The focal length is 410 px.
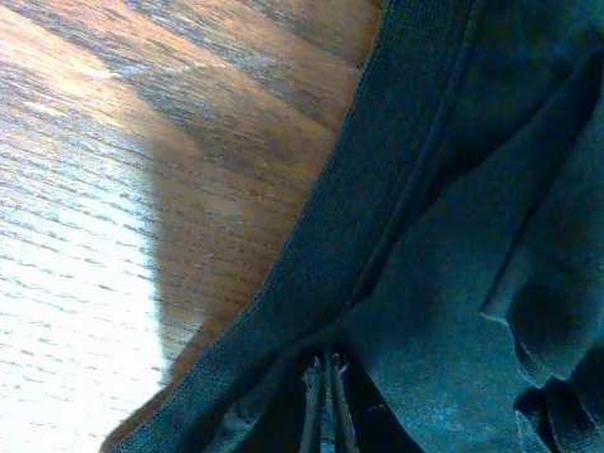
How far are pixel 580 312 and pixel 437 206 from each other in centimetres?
4.8

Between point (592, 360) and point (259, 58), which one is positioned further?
point (592, 360)

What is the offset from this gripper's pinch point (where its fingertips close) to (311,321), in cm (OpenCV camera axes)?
(-0.3, -1.1, 0.4)

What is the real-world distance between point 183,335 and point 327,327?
0.035 m

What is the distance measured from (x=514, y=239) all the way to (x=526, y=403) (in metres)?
0.050

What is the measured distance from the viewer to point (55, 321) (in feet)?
0.315

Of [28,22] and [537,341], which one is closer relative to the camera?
[28,22]

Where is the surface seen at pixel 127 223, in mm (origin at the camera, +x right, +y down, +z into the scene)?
(-38, -1, 92)

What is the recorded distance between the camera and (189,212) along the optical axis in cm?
9.2

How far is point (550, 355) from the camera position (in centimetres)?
10.2

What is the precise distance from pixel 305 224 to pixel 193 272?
2.8cm

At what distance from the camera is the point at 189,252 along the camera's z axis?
0.310ft

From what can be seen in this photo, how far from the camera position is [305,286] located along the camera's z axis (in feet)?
0.318

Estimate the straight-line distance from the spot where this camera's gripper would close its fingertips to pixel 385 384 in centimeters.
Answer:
1.8

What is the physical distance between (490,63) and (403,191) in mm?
34

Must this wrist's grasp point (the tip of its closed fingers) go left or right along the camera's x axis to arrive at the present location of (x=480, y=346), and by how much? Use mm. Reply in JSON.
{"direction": "right", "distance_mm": 40}

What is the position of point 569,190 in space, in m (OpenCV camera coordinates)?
(0.064, -0.009, 0.093)

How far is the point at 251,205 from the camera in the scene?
0.093 metres

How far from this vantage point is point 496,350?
0.102 m

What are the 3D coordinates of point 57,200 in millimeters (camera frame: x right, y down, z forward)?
(-52, -5, 90)

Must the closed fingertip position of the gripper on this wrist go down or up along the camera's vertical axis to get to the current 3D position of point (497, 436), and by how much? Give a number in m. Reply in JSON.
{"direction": "down", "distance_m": 0.024}

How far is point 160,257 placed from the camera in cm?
9.4

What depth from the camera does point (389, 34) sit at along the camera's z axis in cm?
8.5

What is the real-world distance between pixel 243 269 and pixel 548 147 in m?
0.077
